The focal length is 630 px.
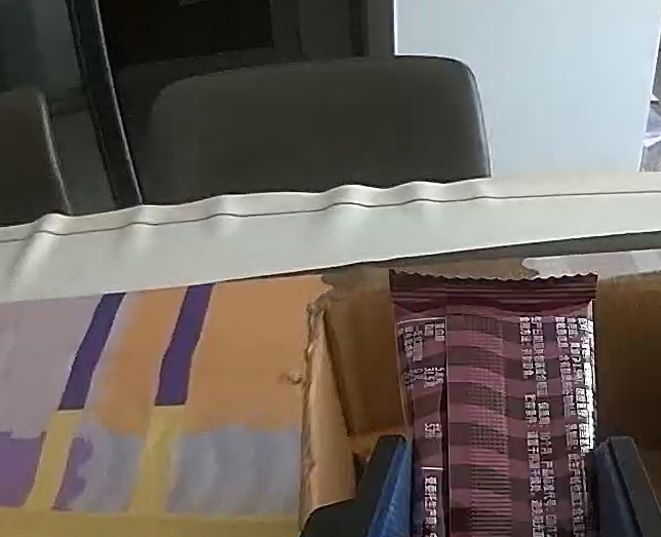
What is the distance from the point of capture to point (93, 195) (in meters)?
1.69

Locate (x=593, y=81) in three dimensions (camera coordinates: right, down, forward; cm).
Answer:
(57.4, -43.2, 129.1)

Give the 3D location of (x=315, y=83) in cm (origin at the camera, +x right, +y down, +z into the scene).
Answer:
(-2.2, -19.4, 65.1)

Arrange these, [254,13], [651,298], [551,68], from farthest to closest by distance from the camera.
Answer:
[254,13] → [551,68] → [651,298]

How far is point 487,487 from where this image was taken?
115mm

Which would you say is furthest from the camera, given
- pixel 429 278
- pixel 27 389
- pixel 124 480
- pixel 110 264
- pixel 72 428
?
pixel 110 264

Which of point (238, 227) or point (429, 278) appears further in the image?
point (238, 227)

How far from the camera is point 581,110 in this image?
4.386 ft

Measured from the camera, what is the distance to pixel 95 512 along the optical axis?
370mm

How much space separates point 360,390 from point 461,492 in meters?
0.18

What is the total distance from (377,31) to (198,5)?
7.099 ft

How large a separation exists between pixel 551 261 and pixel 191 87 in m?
0.42

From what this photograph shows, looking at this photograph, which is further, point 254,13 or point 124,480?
point 254,13

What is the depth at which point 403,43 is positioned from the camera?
4.195 ft

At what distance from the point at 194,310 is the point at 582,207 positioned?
37.3cm

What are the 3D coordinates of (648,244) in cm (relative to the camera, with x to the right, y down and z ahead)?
(28.2, -2.3, 51.4)

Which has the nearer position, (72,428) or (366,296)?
(366,296)

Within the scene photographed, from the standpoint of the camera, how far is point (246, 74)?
663mm

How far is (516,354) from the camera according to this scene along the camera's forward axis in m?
0.13

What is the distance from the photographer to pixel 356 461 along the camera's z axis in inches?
12.57

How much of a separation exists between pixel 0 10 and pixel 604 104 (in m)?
1.57

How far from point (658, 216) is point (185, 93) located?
1.671 ft

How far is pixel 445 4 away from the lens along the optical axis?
1219 mm
